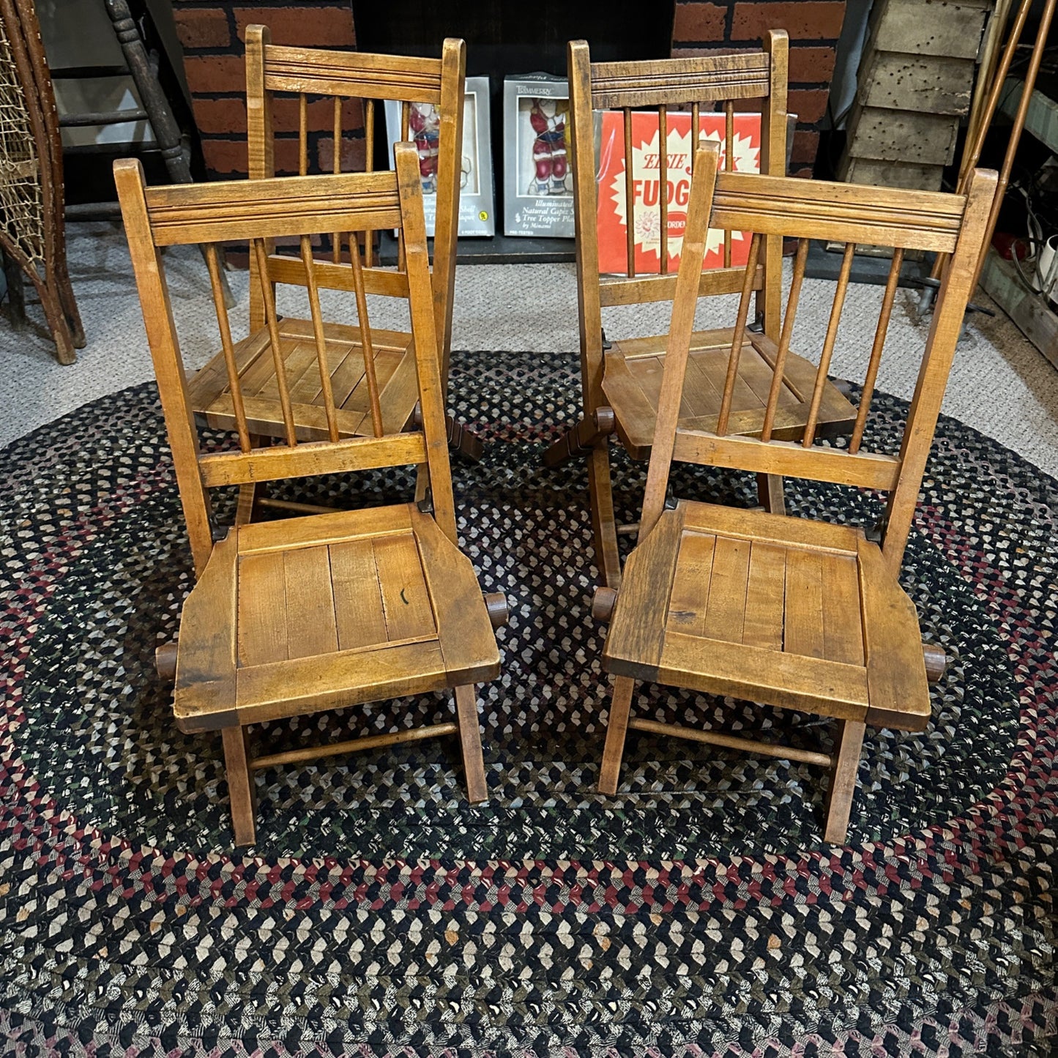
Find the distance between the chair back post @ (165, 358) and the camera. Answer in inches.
56 in

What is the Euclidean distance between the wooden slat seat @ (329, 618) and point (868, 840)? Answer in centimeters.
61 cm

